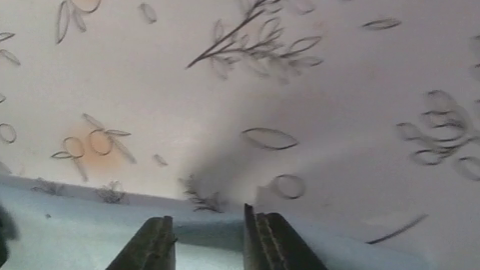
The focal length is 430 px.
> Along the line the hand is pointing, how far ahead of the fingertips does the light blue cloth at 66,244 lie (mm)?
about 16 mm
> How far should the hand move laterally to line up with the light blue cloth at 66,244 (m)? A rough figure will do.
left 0.04 m
